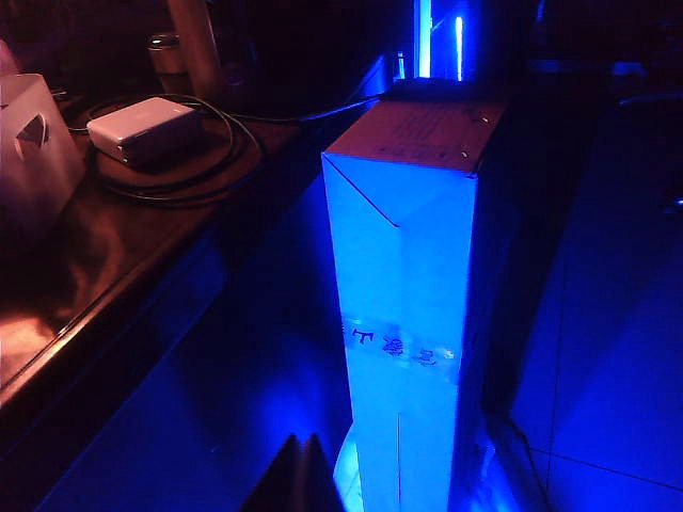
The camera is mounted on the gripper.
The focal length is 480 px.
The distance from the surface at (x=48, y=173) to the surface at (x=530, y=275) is 131.6cm.
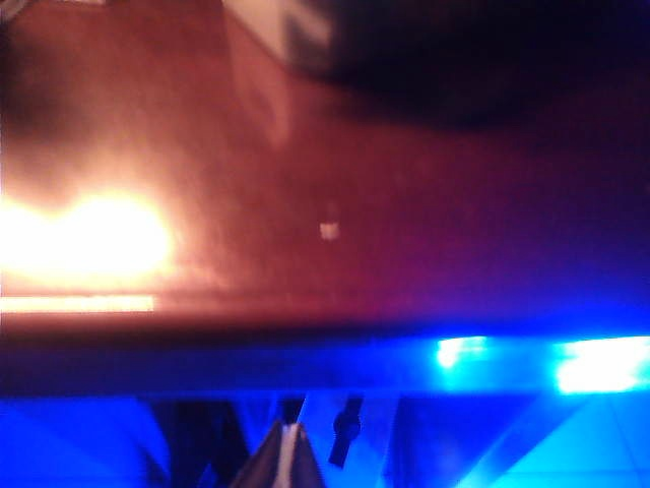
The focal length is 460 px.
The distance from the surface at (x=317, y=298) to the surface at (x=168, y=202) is 8.6cm.
